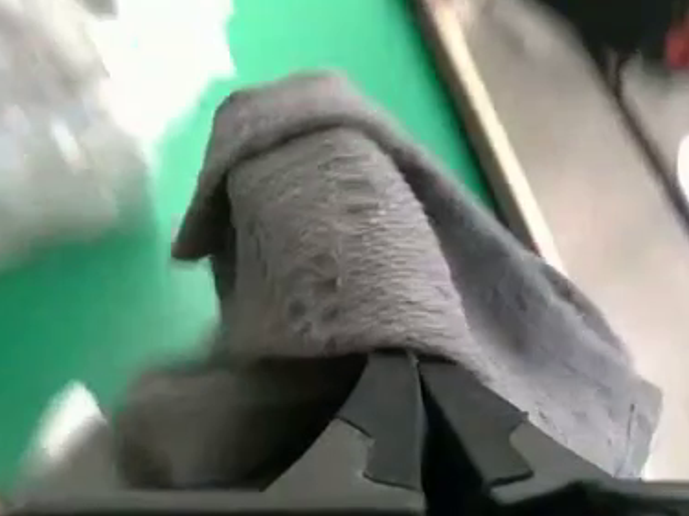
Pick the farther one: the spot at pixel (366, 22) or the spot at pixel (61, 30). Reply in plain English.
Answer: The spot at pixel (366, 22), it's more distant.
Estimate how far from the lens the spot at pixel (463, 123) is. Reply in plain English.
Answer: The spot at pixel (463, 123) sits about 555 millimetres away.
I'd like to know which is nearer the camera: the spot at pixel (232, 13) or the spot at pixel (610, 188). Reply in plain English.
Answer: It looks like the spot at pixel (232, 13) is nearer.
Determine the distance from the spot at pixel (366, 22) to the spot at pixel (610, 188). Reply in plain English.
Answer: approx 1447 millimetres
